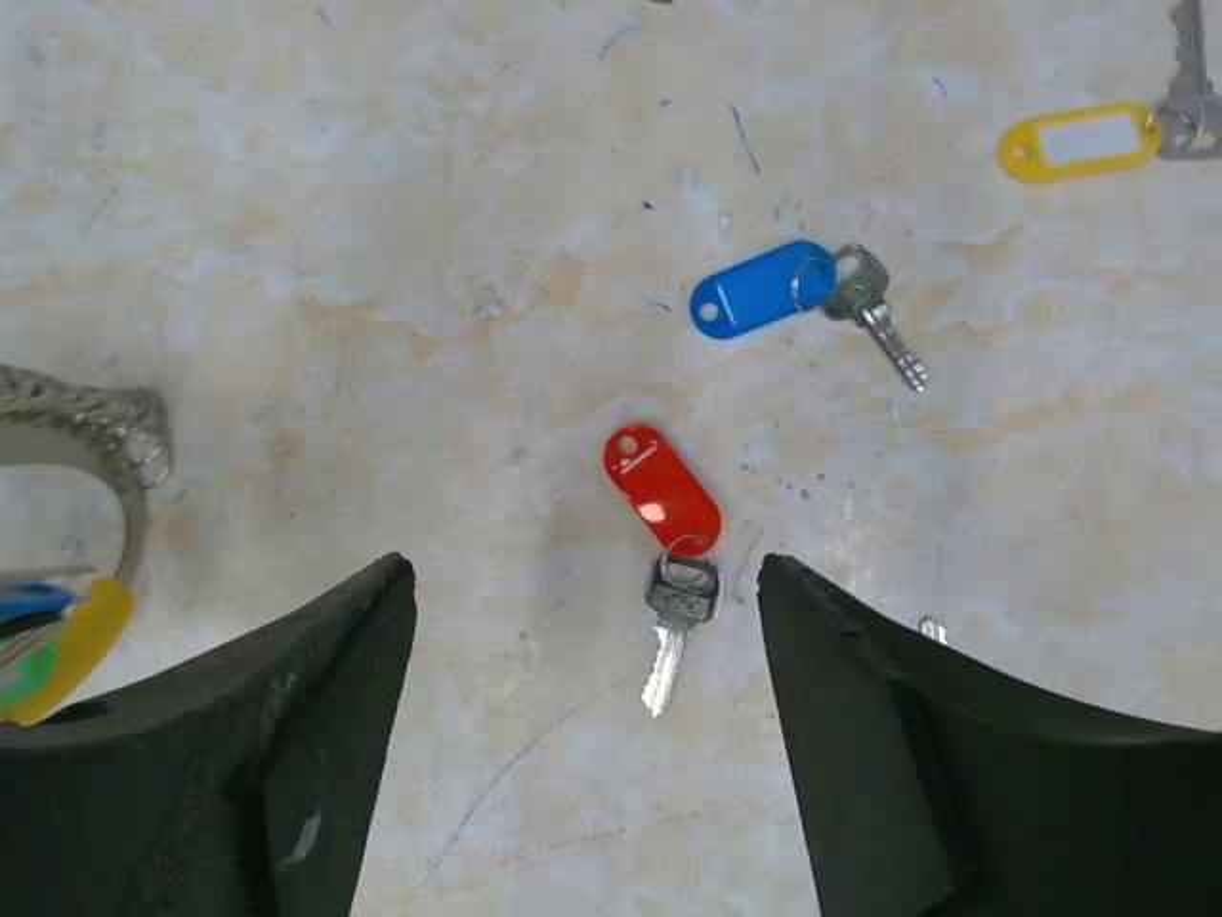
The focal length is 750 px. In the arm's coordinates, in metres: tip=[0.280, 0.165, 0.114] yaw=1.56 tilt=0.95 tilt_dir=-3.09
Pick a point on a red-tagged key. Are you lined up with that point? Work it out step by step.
Red-tagged key: at (646, 469)
Spot straight below the gripper: (621, 547)
Gap right in the image ≈ 0.008 m
Gap up in the image ≈ 0.026 m
Image right, in the arm's axes = (cos(yaw), sin(yaw)) = (cos(1.56), sin(1.56)) = (0.011, 1.000)
Image up, in the arm's axes = (-sin(yaw), cos(yaw)) = (-1.000, 0.011)
Move = gap right × image right + gap up × image up = 0.008 × (0.011, 1.000) + 0.026 × (-1.000, 0.011) = (-0.026, 0.008) m
New position = tip + move = (0.280, 0.165) + (-0.026, 0.008) = (0.254, 0.173) m
Length of the move = √((-0.026)² + 0.008²) = 0.027 m
Lined up (within 0.02 m)? 0.027 ≥ 0.02, so no
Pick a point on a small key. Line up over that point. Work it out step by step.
Small key: at (854, 300)
Spot straight below the gripper: (621, 547)
Gap right in the image ≈ 0.075 m
Gap up in the image ≈ 0.082 m
Image right, in the arm's axes = (cos(yaw), sin(yaw)) = (cos(1.56), sin(1.56)) = (0.011, 1.000)
Image up, in the arm's axes = (-sin(yaw), cos(yaw)) = (-1.000, 0.011)
Move = gap right × image right + gap up × image up = 0.075 × (0.011, 1.000) + 0.082 × (-1.000, 0.011) = (-0.081, 0.076) m
New position = tip + move = (0.280, 0.165) + (-0.081, 0.076) = (0.199, 0.241) m
Length of the move = √((-0.081)² + 0.076²) = 0.111 m
Already lined up (within 0.02 m)? 0.111 ≥ 0.02, so no
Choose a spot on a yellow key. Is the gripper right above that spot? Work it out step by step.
Yellow key: at (1072, 144)
Spot straight below the gripper: (621, 547)
Gap right in the image ≈ 0.146 m
Gap up in the image ≈ 0.133 m
Image right, in the arm's axes = (cos(yaw), sin(yaw)) = (cos(1.56), sin(1.56)) = (0.011, 1.000)
Image up, in the arm's axes = (-sin(yaw), cos(yaw)) = (-1.000, 0.011)
Move = gap right × image right + gap up × image up = 0.146 × (0.011, 1.000) + 0.133 × (-1.000, 0.011) = (-0.131, 0.147) m
New position = tip + move = (0.280, 0.165) + (-0.131, 0.147) = (0.149, 0.312) m
Length of the move = √((-0.131)² + 0.147²) = 0.197 m
Lined up (within 0.02 m)? 0.197 ≥ 0.02, so no
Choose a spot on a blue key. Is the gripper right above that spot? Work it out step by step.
Blue key: at (787, 281)
Spot straight below the gripper: (621, 547)
Gap right in the image ≈ 0.053 m
Gap up in the image ≈ 0.087 m
Image right, in the arm's axes = (cos(yaw), sin(yaw)) = (cos(1.56), sin(1.56)) = (0.011, 1.000)
Image up, in the arm's axes = (-sin(yaw), cos(yaw)) = (-1.000, 0.011)
Move = gap right × image right + gap up × image up = 0.053 × (0.011, 1.000) + 0.087 × (-1.000, 0.011) = (-0.086, 0.054) m
New position = tip + move = (0.280, 0.165) + (-0.086, 0.054) = (0.194, 0.219) m
Length of the move = √((-0.086)² + 0.054²) = 0.102 m
Lined up (within 0.02 m)? 0.102 ≥ 0.02, so no
